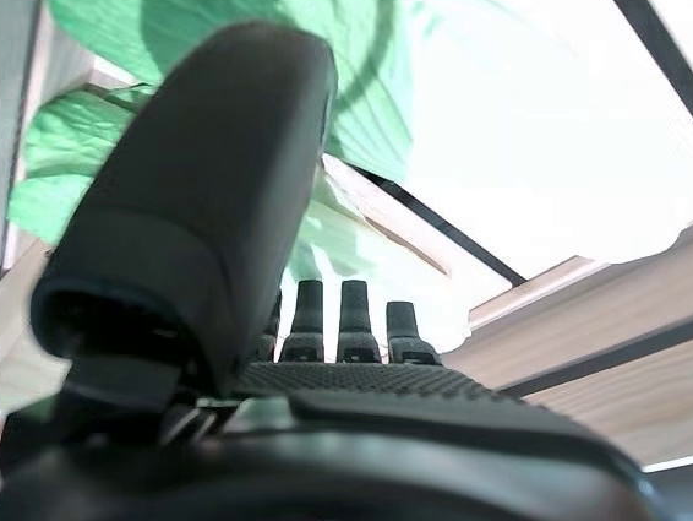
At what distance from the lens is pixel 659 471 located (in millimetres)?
177

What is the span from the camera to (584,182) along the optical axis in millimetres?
178

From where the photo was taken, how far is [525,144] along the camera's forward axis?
0.546 ft

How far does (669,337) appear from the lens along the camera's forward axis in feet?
0.633

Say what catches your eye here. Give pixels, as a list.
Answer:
- green leaves (206, 25)

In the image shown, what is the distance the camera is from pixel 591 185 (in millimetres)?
178

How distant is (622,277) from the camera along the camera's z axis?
0.218m
